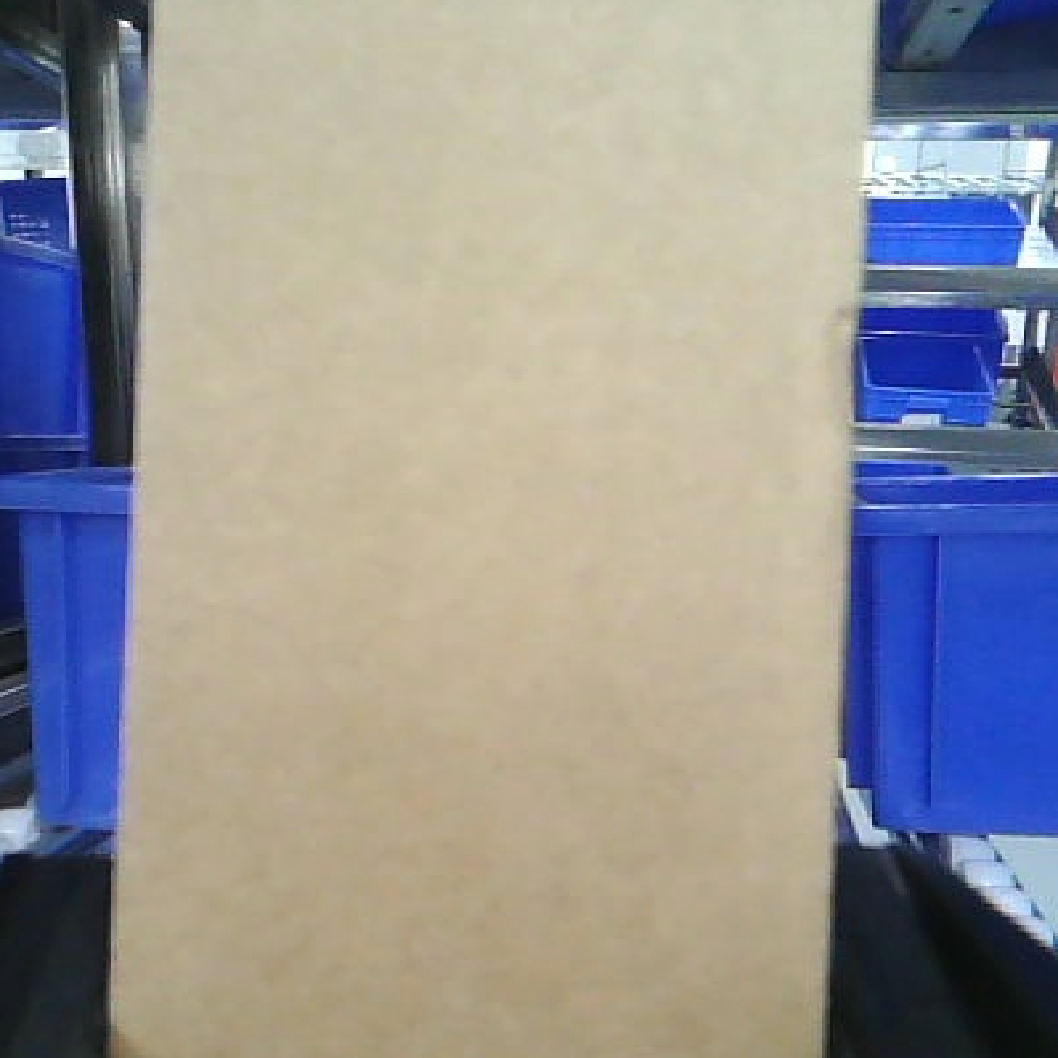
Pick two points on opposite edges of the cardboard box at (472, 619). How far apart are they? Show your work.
Real size ≈ 4.7 cm
Opposite edges: (134, 605), (841, 635)
Size in the image = √((841 - 134)² + (635 - 605)²) = 708 px
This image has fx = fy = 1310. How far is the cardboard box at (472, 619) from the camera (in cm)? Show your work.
Distance = focal length × real size / size in the image = 1310 × 4.7 / 708 = 8.7 cm
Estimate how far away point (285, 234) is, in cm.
8.6
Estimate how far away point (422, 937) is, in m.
0.087
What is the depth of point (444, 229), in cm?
8.5
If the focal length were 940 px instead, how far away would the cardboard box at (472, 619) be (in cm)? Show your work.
Distance = focal length × real size / size in the image = 940 × 4.7 / 708 = 6.2 cm
